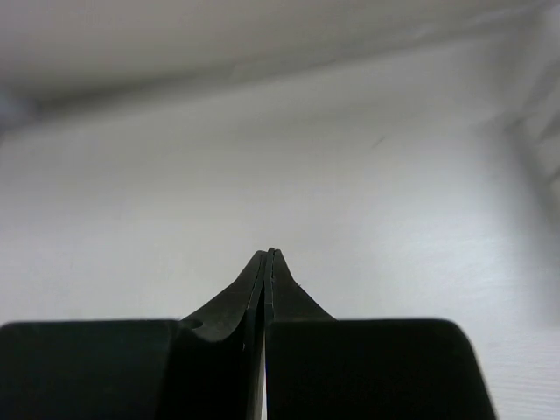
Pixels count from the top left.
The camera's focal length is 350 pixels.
how far is the surface at (74, 300) from the surface at (161, 332) in real life
A. 0.500 m
B. 0.982 m
C. 0.701 m
A
depth from camera for the surface at (161, 332)
A. 0.017 m
B. 0.033 m
C. 0.008 m
B
Estimate depth: the surface at (28, 266).
A. 0.495 m
B. 0.253 m
A
What depth would a depth sensor at the camera report for the surface at (74, 300)?
A. 0.883 m
B. 0.227 m
C. 0.448 m
C
Of the two, the surface at (264, 73) and the surface at (492, 71), which is closest to the camera?
A. the surface at (264, 73)
B. the surface at (492, 71)
B
